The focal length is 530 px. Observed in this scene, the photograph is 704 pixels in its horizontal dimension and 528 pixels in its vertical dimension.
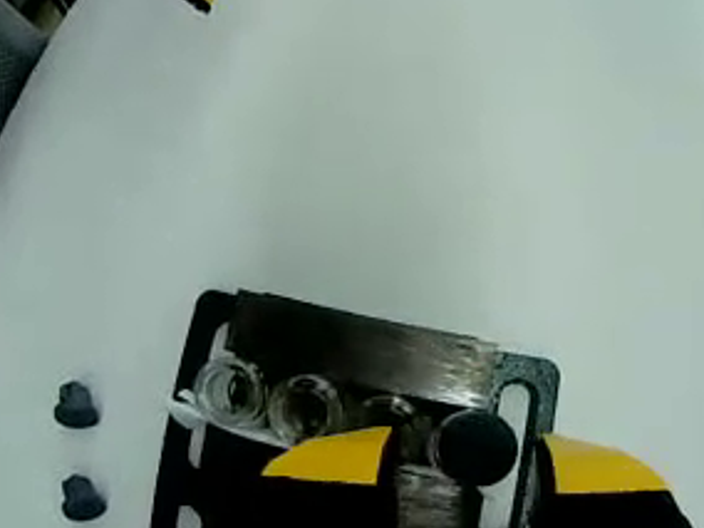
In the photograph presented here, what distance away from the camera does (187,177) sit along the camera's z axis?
222 millimetres

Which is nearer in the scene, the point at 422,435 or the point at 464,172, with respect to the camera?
the point at 422,435

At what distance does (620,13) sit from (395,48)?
0.410 feet

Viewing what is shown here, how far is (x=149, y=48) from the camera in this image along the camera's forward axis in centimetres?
24.6

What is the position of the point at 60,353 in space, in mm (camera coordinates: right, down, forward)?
(-129, 43, 205)

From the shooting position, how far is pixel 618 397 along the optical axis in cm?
18.0

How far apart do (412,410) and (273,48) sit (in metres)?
0.181

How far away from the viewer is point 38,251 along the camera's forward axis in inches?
8.63

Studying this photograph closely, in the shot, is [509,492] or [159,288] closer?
[509,492]

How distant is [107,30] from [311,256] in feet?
0.594

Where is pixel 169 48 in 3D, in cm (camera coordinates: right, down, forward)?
(-9.8, -10.6, 24.4)

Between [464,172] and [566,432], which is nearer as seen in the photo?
[566,432]

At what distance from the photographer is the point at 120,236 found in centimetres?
21.7

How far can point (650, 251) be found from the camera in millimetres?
194

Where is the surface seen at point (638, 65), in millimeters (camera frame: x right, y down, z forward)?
(140, -96, 218)

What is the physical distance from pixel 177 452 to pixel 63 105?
182mm

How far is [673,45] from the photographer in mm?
220

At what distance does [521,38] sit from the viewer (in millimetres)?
228

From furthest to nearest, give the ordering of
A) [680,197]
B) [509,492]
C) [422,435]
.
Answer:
1. [680,197]
2. [509,492]
3. [422,435]

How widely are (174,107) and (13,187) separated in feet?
0.327

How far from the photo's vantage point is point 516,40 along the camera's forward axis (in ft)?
0.745

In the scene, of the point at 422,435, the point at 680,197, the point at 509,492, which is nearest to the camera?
the point at 422,435

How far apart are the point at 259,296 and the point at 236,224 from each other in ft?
0.206
